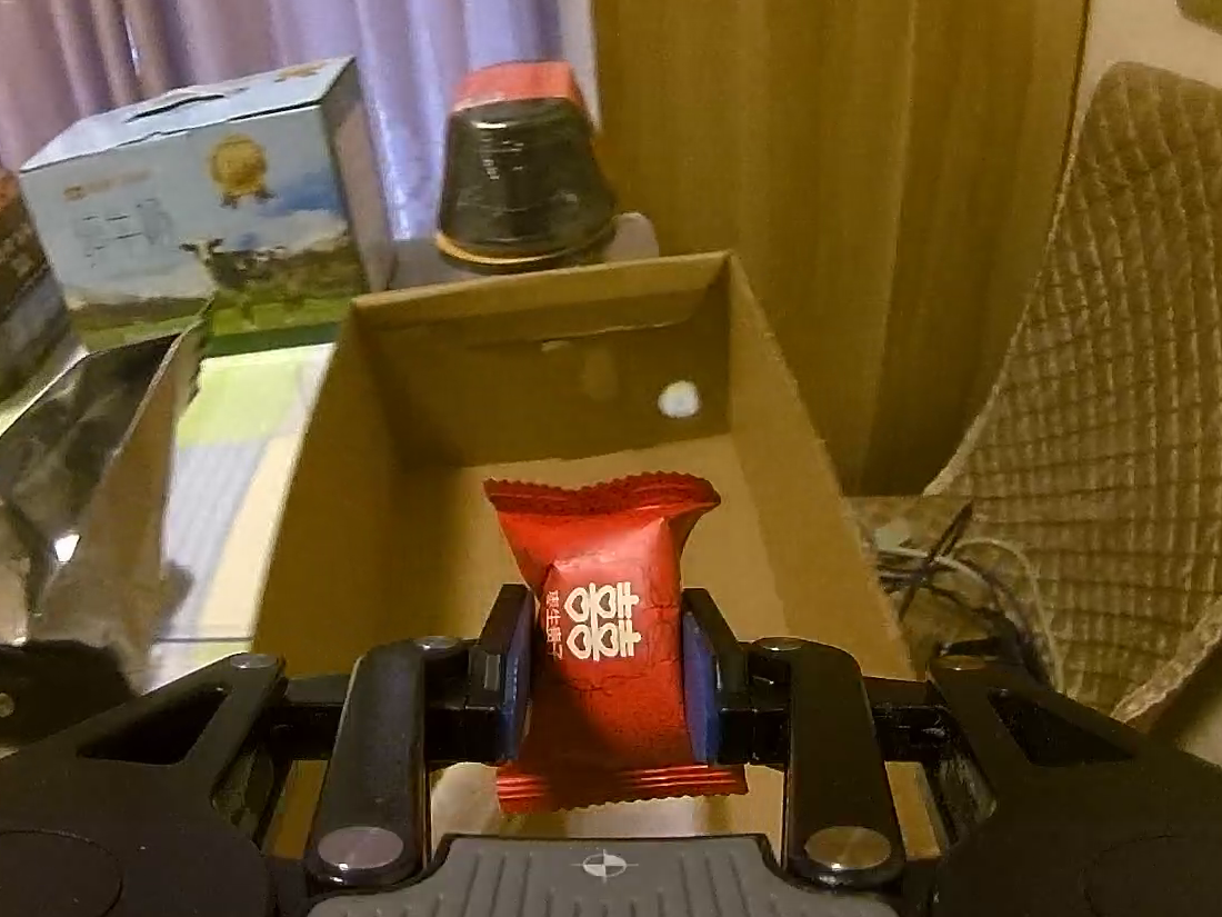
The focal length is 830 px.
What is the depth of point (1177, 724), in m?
0.638
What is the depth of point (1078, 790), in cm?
5.8
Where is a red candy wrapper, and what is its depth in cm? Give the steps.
Position in the image: (596, 550)
Edge pixels: (606, 482), (622, 800)
Apparent size = √((622 - 606)² + (800 - 482)²) = 318 px
Physical size ≈ 5.5 cm
Depth = focal length · physical size / apparent size = 830 · 5.5 / 318 = 14.4 cm
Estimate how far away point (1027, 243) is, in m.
0.842
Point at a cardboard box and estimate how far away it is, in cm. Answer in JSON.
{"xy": [238, 199], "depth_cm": 56.2}
